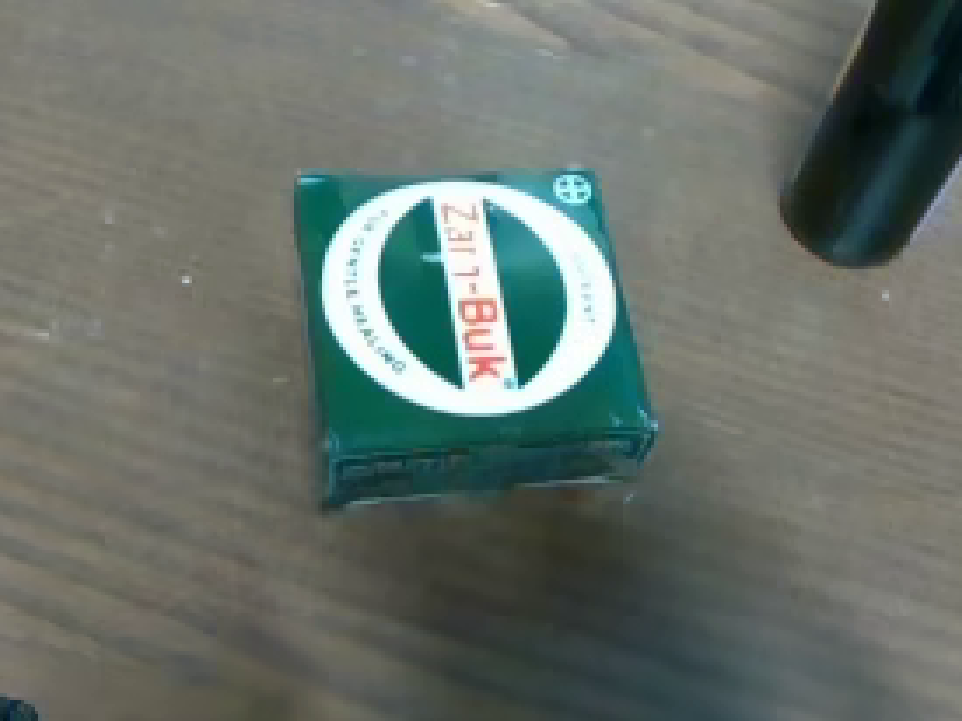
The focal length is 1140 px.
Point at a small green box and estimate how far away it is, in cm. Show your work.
Pixel: (477, 379)
Edges: (310, 339), (624, 311)
Apparent span = sqrt((624 - 310)^2 + (339 - 311)^2) = 315 px
Actual span ≈ 5.9 cm
Distance = focal length * actual span / apparent span = 1140 * 5.9 / 315 = 21.4 cm
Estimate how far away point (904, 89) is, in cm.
23.3
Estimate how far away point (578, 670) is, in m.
0.206
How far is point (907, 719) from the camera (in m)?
0.212
